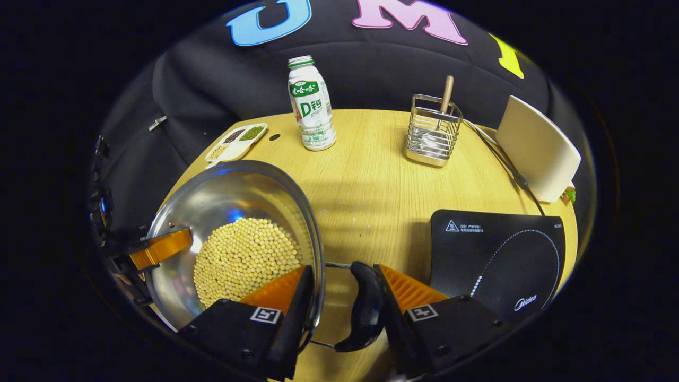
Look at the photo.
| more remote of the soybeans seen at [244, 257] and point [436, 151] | point [436, 151] |
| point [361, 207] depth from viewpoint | 0.214 meters |
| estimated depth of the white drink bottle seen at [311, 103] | 0.223 meters |
